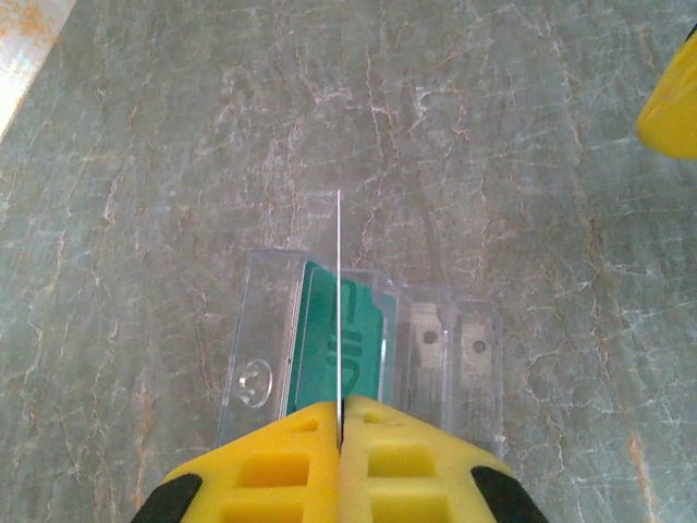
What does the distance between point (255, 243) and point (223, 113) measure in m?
0.116

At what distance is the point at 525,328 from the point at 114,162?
322 mm

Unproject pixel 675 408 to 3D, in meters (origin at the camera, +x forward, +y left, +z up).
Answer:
(0.199, -0.156, -0.068)

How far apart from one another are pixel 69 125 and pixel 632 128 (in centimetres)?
42.6

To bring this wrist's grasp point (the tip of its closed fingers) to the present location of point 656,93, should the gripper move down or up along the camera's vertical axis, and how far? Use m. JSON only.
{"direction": "up", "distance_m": 0.098}

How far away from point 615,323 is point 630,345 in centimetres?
1.2

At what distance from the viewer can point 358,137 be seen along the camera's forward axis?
28.9cm

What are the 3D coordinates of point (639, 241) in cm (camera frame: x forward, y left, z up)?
(22.5, -15.7, 1.1)

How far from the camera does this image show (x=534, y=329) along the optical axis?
0.737ft

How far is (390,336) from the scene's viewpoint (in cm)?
24.1

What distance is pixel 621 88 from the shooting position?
0.254m

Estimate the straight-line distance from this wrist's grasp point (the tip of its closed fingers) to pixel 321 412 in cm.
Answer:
1.3

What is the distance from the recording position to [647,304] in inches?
8.46

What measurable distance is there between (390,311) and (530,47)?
0.197 meters

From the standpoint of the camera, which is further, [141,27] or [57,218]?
[141,27]

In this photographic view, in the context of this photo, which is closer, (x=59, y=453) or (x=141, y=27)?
(x=59, y=453)

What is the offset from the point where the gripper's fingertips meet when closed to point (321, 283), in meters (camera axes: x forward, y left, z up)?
(0.071, 0.009, 0.027)

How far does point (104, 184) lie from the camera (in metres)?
0.335

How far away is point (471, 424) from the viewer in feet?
0.713

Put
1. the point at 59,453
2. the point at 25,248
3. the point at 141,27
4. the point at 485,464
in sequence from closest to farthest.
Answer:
the point at 485,464 < the point at 59,453 < the point at 25,248 < the point at 141,27

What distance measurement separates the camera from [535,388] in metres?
0.216

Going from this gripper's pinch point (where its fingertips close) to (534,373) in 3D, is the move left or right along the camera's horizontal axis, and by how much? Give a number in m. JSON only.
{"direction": "right", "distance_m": 0.097}

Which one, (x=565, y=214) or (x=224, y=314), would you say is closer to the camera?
(x=565, y=214)

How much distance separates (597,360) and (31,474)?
34.3cm

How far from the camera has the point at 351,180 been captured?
0.920 feet

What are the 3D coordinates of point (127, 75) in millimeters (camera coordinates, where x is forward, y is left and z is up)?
(370, 187, 163)

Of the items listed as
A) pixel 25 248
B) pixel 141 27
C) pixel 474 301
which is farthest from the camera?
pixel 141 27
